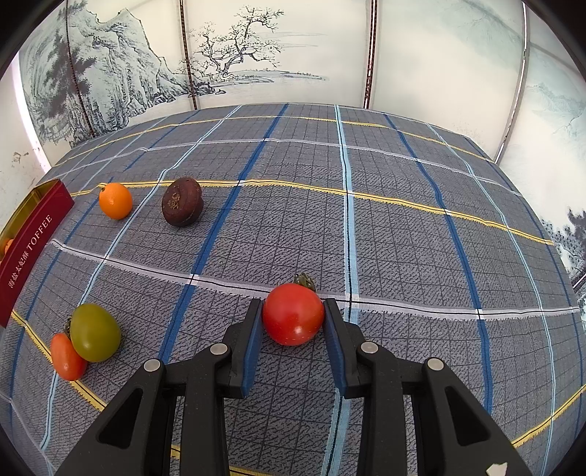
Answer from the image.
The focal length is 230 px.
nearest pick (the dark brown fruit, the round red tomato seen at (292,309)):
the round red tomato
width of the round red tomato seen at (292,309):
3 cm
spatial distance the dark brown fruit seen at (182,204) to the round red tomato seen at (292,309):
12 cm
